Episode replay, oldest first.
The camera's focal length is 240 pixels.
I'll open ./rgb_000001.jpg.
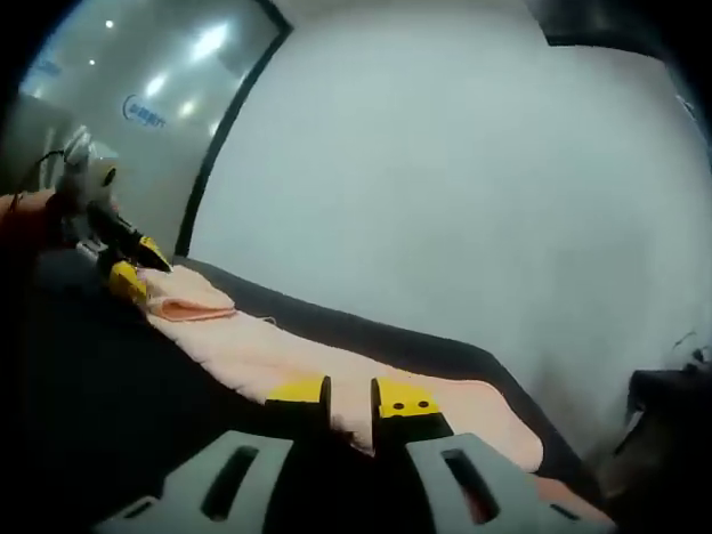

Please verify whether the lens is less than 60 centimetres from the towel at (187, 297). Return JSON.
{"answer": true}

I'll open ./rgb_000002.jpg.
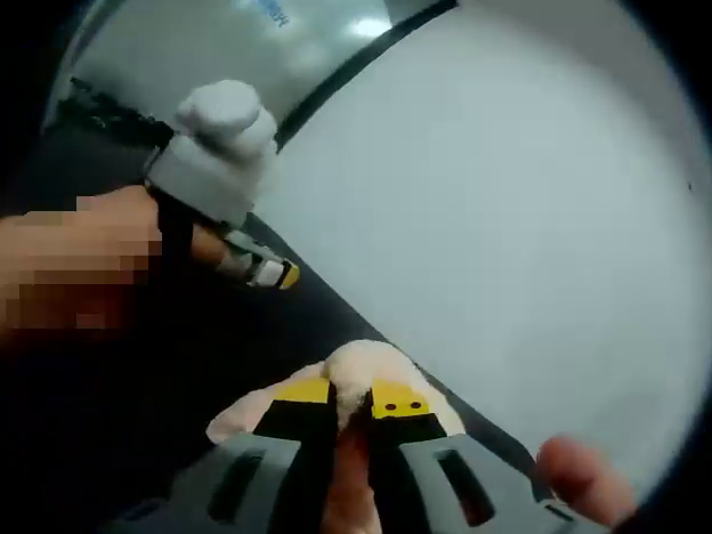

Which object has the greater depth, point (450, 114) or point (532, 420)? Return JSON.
{"answer": "point (450, 114)"}

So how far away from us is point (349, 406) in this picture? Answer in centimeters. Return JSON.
{"answer_cm": 9.5}

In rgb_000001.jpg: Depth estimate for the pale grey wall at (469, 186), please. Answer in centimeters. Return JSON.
{"answer_cm": 60.0}

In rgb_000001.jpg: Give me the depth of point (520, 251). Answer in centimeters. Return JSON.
{"answer_cm": 54.0}

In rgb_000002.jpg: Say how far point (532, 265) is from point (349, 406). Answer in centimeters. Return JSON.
{"answer_cm": 61.2}

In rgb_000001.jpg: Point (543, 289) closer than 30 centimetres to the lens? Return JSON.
{"answer": false}

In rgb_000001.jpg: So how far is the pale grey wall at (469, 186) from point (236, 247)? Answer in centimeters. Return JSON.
{"answer_cm": 82.7}

